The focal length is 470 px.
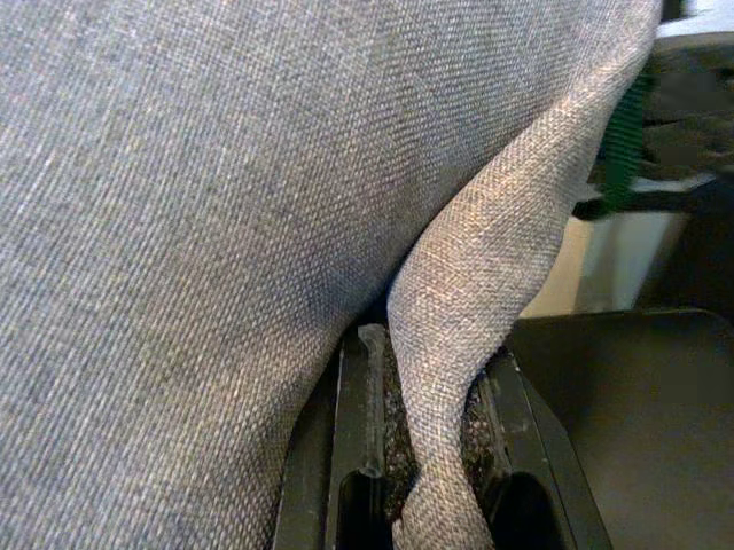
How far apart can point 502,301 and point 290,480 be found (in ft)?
0.135

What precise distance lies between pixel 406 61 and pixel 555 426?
59 millimetres

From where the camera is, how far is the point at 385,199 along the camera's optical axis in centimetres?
7.4

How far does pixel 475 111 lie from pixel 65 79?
0.202 ft

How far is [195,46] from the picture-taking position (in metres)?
0.060

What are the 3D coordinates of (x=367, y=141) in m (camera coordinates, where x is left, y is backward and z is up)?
(0.000, -0.068, 0.019)

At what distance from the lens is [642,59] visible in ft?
0.314

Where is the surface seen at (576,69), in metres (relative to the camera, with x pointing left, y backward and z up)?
(-0.042, -0.092, 0.040)

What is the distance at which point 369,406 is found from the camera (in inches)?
2.71

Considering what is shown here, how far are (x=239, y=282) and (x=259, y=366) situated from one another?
0.013 metres

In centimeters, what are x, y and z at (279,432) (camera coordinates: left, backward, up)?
(1.3, -6.9, -2.4)

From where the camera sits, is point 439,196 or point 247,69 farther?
point 439,196

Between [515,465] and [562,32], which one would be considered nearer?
[515,465]

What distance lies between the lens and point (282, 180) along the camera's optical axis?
0.063 meters

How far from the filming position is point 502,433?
0.217 feet

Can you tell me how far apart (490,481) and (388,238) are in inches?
1.57

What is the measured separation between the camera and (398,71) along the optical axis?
69 millimetres

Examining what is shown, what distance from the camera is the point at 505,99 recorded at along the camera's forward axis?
8.6 centimetres

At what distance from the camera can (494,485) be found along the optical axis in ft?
0.211

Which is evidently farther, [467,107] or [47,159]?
[467,107]
